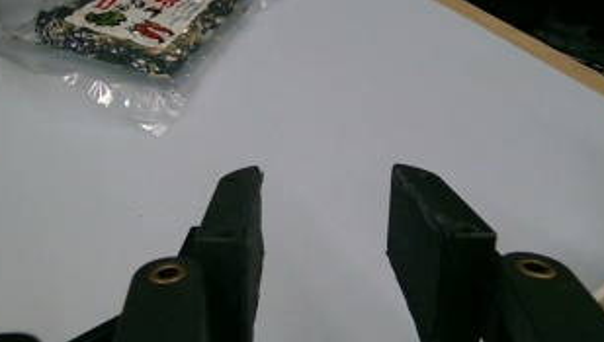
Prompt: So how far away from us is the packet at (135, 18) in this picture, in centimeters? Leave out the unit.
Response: 38.6

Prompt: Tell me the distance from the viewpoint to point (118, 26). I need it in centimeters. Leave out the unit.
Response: 37.6

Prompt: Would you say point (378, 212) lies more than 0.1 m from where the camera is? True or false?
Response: True.

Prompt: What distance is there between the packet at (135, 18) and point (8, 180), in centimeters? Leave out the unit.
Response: 19.2

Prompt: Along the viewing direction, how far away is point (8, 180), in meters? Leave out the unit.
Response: 0.268

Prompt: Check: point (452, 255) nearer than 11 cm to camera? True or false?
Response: True.

